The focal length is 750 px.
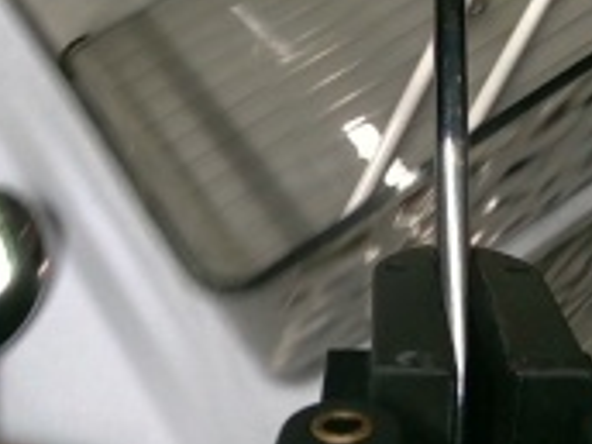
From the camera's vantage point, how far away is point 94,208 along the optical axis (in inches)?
9.66

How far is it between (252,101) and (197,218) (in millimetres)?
46

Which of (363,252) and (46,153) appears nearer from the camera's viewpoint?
(363,252)

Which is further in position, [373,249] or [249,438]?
[249,438]

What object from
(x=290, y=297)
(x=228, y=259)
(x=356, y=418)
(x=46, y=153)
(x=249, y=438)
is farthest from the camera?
(x=46, y=153)

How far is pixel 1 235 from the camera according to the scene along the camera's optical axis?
0.755ft

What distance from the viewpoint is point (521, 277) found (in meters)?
0.091

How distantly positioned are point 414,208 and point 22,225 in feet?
0.437

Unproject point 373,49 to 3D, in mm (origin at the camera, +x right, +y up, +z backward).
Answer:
(27, 58, -255)

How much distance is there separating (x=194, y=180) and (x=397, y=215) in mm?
108

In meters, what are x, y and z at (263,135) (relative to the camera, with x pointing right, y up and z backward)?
(-0.010, 0.028, -0.247)

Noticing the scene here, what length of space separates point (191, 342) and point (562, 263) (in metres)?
0.114

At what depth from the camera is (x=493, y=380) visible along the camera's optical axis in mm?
77

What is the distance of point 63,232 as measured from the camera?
0.243 meters

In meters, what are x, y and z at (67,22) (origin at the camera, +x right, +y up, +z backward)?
(-0.077, 0.068, -0.267)

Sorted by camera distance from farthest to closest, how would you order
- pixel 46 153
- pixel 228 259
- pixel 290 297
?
pixel 46 153, pixel 228 259, pixel 290 297

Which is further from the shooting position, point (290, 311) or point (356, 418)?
point (290, 311)

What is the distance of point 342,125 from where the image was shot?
244mm

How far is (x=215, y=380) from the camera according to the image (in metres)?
0.212

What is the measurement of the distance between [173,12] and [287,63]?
49 millimetres

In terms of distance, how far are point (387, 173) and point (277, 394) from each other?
7.6cm

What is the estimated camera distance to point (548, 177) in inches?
7.51

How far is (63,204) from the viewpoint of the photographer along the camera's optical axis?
0.812 ft
